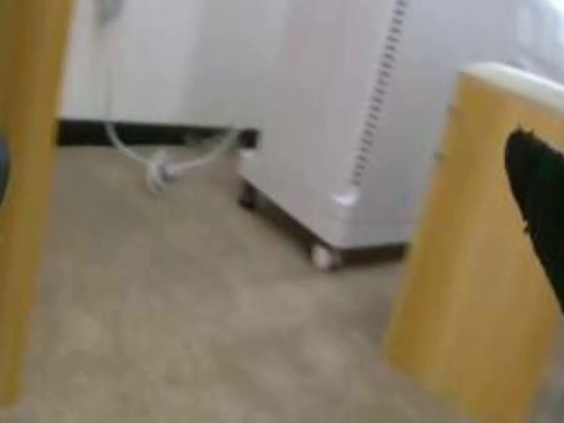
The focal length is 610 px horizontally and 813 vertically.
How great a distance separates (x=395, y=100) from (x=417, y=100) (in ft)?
0.276

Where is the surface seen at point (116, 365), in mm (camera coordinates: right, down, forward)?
(-258, 178, 938)

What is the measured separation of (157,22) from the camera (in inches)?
60.26

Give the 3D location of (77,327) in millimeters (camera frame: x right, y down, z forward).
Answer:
(-331, 140, 966)

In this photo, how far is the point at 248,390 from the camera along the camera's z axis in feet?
3.354

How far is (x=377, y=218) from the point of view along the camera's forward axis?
1.459 m

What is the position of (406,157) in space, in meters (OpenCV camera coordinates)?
(0.281, -0.097, 1.457)

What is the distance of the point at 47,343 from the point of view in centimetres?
90.4

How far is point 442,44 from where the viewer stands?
1418mm

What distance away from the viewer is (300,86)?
1422 millimetres

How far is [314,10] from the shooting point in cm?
139.2

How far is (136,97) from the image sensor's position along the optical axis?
155.7 centimetres

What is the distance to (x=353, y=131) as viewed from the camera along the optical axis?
1.337m
